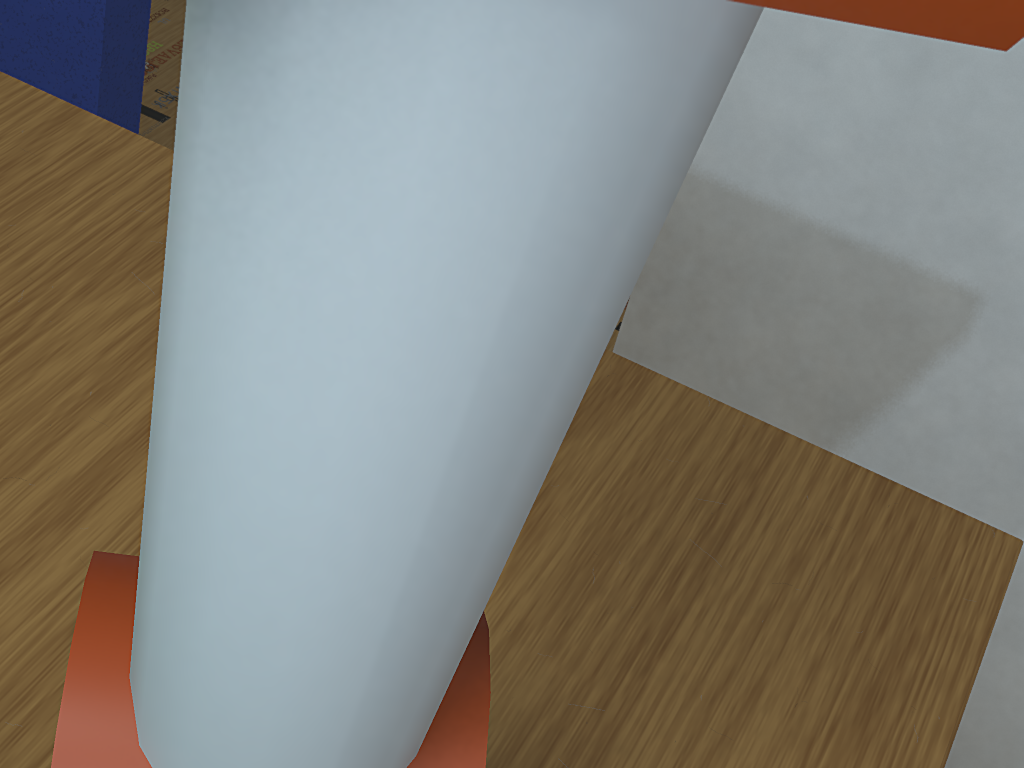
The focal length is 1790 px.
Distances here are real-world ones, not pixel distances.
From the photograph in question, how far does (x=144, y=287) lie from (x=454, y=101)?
69.7 cm

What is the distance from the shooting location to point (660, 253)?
4.817ft

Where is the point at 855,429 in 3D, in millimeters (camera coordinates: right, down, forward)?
(283, 37, 1475)

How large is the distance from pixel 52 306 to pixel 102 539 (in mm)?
155

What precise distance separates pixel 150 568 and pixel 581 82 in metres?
0.181

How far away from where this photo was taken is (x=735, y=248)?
1436mm

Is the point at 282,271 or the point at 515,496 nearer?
the point at 282,271

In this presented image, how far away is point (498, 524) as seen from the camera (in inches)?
11.62

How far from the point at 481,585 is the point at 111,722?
12.4 cm

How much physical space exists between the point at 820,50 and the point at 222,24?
115.8cm

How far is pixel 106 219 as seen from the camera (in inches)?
35.68

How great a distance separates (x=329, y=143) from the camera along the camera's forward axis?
0.682ft

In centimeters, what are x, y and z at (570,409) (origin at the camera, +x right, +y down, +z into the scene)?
(0.9, 0.4, 28.2)

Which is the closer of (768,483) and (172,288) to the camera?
(172,288)

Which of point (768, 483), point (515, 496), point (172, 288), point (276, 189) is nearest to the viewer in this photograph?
point (276, 189)

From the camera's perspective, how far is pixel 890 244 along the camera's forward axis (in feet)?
4.513

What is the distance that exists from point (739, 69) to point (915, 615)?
2.120 feet

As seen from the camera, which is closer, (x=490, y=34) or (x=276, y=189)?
(x=490, y=34)

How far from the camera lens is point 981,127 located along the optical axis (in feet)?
4.254

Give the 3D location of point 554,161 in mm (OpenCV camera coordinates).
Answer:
(5, -25, 205)

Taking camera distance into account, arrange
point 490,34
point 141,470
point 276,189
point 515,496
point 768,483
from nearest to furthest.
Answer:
point 490,34, point 276,189, point 515,496, point 141,470, point 768,483

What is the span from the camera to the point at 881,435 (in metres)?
1.467

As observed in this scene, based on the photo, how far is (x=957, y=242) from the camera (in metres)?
1.351
